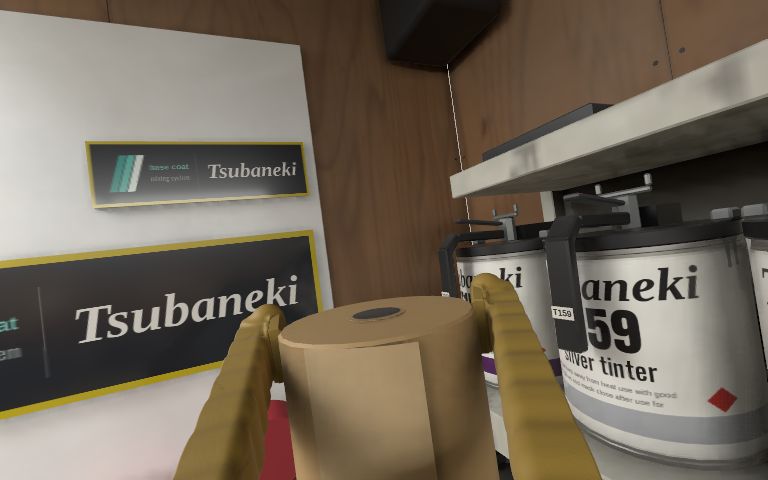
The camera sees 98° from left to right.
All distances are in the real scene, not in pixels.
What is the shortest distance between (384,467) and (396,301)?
0.349 feet

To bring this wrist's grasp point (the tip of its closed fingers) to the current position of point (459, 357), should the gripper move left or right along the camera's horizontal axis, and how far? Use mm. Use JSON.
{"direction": "right", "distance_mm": 37}

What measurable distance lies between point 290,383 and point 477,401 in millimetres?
89

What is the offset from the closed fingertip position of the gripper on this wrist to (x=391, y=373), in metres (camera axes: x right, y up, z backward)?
(0.006, -0.001, 0.094)

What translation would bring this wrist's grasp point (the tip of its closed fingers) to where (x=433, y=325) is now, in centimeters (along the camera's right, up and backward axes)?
(2.5, 1.4, 7.6)

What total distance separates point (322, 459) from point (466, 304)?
0.336 feet

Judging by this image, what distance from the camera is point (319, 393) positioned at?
14.4cm

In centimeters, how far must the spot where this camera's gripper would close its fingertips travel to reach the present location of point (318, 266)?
62.0

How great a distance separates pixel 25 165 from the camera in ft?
2.06

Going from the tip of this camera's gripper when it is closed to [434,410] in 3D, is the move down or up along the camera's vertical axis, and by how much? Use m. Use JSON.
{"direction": "down", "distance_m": 0.020}

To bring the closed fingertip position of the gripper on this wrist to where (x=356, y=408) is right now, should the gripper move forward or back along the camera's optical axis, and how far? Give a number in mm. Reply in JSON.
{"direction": "back", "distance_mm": 91}

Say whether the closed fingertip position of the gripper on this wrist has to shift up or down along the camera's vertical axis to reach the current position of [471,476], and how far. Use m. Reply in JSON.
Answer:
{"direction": "down", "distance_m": 0.053}

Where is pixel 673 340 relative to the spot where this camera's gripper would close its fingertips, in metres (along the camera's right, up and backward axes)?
(0.243, -0.031, -0.051)

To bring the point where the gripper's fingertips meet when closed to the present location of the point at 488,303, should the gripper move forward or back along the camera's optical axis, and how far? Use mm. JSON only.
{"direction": "back", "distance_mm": 37}

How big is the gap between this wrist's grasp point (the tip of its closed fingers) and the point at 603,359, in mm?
231

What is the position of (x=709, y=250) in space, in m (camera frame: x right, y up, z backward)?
(0.266, -0.009, -0.275)

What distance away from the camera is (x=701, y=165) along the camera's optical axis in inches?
19.54

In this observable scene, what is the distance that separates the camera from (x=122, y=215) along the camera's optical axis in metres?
0.68

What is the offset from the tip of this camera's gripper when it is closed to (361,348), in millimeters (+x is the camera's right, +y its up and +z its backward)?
(-6, 9, 92)

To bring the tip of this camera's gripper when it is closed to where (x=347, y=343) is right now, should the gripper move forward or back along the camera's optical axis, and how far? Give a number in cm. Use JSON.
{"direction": "back", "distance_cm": 8.6}
